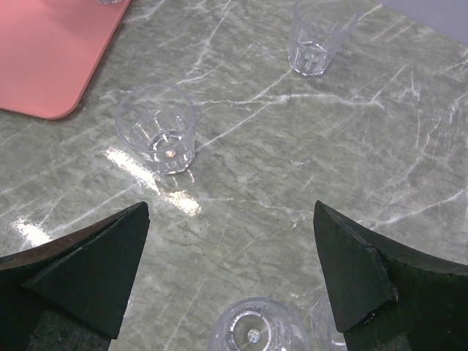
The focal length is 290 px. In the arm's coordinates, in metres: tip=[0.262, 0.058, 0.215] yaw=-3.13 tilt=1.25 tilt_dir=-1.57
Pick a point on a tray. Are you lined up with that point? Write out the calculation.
Tray: at (51, 51)
Where the gripper would land if lowered straight down: (229, 252)
Offset right in the image ≈ -0.274 m
Offset up in the image ≈ 0.290 m
Image right, in the arm's axes = (cos(yaw), sin(yaw)) = (cos(-3.13), sin(-3.13)) = (-1.000, -0.012)
Image up, in the arm's axes = (-sin(yaw), cos(yaw)) = (0.012, -1.000)
Move = offset right * image right + offset up * image up = -0.274 * (-1.000, -0.012) + 0.290 * (0.012, -1.000) = (0.277, -0.287) m
New position = tip + move = (0.262, 0.058) + (0.277, -0.287) = (0.539, -0.229) m
Length of the move = sqrt(0.277^2 + (-0.287)^2) = 0.399 m
Lined up (within 0.02 m)? 0.399 >= 0.02, so no
